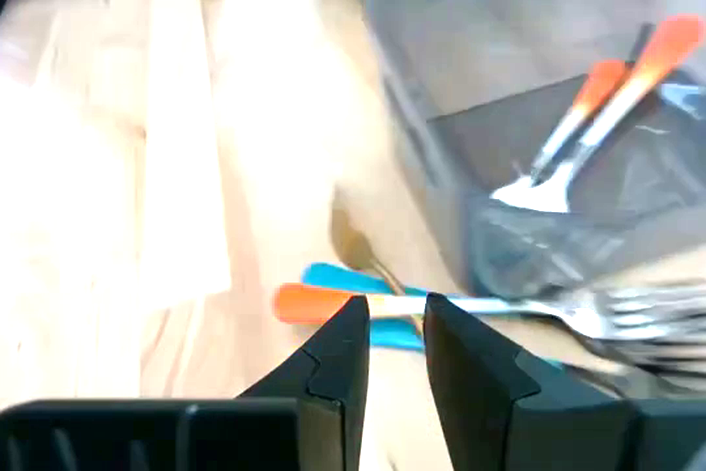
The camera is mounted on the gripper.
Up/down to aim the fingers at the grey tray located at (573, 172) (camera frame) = up
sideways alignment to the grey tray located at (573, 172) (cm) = right by 9.7
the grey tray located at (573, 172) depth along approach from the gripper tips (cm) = 11.6
